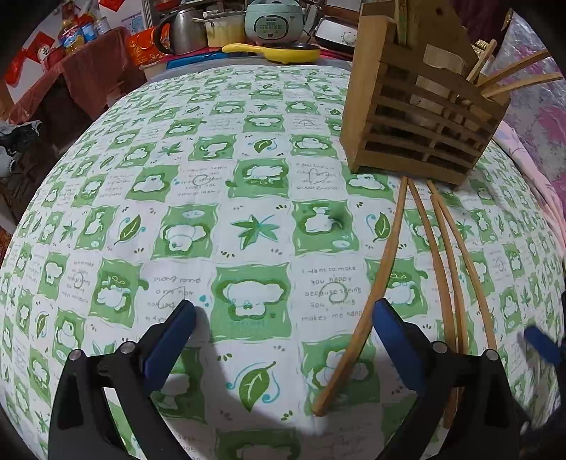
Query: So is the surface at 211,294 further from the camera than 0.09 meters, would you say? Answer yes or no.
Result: yes
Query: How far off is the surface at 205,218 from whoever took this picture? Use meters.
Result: Somewhere near 0.144 meters.
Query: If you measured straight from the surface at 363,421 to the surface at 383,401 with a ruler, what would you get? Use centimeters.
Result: ~1.6 centimeters
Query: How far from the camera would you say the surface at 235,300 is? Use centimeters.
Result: The depth is 11.7 centimeters.
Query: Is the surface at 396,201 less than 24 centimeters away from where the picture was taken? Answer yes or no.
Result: yes
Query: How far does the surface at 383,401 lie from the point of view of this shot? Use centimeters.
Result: Around 8.9 centimeters.
